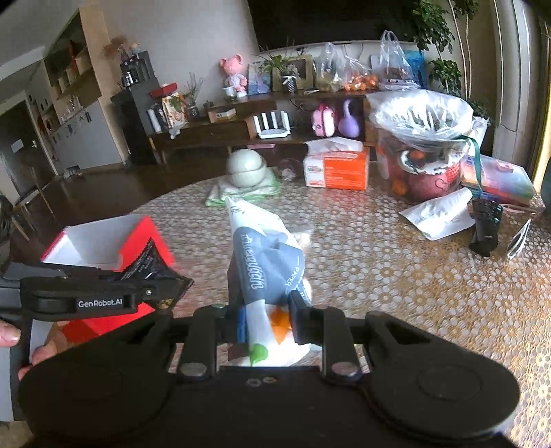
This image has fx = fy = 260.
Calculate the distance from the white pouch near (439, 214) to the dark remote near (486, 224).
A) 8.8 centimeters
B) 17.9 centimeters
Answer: A) 8.8 centimeters
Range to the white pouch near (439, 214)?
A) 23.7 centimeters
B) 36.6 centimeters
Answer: B) 36.6 centimeters
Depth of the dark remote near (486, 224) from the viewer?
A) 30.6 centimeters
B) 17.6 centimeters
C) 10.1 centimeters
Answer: A) 30.6 centimeters
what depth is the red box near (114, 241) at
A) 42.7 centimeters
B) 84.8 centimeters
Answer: A) 42.7 centimeters
